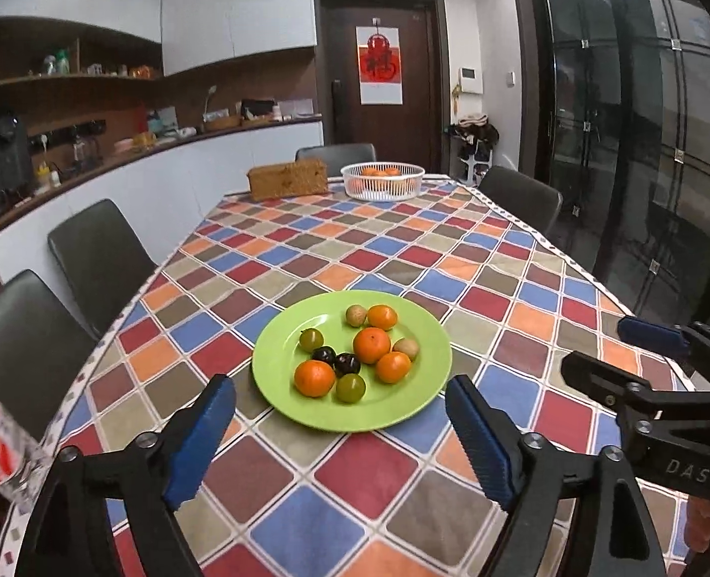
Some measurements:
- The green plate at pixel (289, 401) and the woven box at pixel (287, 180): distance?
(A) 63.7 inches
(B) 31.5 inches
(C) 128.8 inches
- (B) 31.5 inches
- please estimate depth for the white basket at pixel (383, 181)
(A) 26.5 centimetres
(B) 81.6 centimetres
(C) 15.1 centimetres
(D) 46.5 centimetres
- (B) 81.6 centimetres
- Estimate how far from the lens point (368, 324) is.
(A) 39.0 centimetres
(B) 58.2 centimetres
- (A) 39.0 centimetres
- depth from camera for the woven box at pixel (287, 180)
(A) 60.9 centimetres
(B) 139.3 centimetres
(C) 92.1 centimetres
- (C) 92.1 centimetres
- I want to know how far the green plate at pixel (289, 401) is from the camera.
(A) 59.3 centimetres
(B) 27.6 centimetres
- (B) 27.6 centimetres
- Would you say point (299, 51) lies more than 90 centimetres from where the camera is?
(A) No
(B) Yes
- (B) Yes
